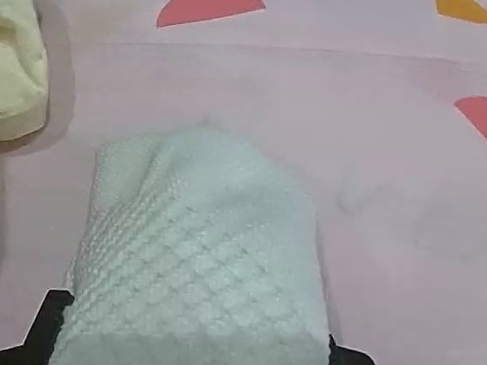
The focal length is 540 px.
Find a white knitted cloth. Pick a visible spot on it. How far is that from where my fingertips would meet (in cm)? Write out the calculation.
Where the fingertips would meet: pixel (182, 317), depth ≈ 12.9 cm
White knitted cloth: pixel (201, 301), depth ≈ 8.8 cm
Forward = object depth − fingertip depth = 8.8 − 12.9 = -4.1 cm
Right of the fingertips ≈ 0.3 cm
Down from the fingertips ≈ -1.4 cm
Total distance = √(forward² + right² + down²) = √((-4.1)² + 0.3² + (-1.4)²) = 4.3 cm
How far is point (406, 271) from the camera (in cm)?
12.9
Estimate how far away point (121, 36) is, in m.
0.185
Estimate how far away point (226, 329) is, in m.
0.084
